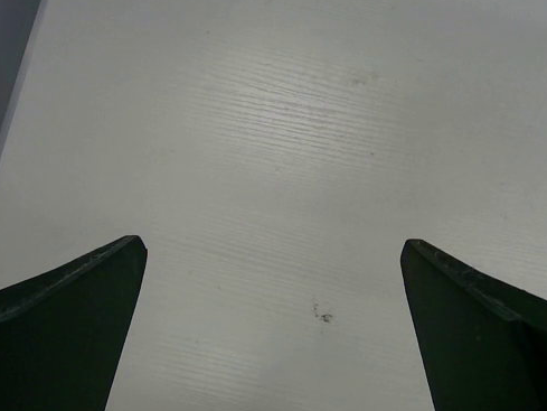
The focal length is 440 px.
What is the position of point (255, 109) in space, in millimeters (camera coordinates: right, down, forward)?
(-14, -76, 344)

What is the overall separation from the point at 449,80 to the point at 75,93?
0.299 m

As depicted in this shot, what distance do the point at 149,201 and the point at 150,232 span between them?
2.4 cm

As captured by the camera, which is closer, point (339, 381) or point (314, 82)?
point (339, 381)

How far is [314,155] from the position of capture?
0.337m

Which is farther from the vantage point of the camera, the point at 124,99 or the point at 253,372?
the point at 124,99

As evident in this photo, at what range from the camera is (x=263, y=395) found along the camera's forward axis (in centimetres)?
32.5

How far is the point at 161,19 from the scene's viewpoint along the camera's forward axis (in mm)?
355

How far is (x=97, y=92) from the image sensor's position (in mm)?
354

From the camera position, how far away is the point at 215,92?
0.347 meters

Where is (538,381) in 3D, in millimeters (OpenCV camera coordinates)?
(43, 28, 68)

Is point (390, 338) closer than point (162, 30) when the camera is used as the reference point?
Yes

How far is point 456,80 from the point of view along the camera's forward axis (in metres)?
0.335

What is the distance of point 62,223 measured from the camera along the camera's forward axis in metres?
0.346

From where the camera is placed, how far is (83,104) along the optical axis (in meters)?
0.354

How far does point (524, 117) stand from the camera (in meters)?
0.329

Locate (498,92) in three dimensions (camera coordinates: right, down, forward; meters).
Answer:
(0.176, -0.088, 0.332)

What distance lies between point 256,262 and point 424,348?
215mm

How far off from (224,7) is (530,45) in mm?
247

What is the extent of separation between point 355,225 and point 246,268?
88mm

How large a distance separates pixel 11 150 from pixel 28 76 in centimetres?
6.2
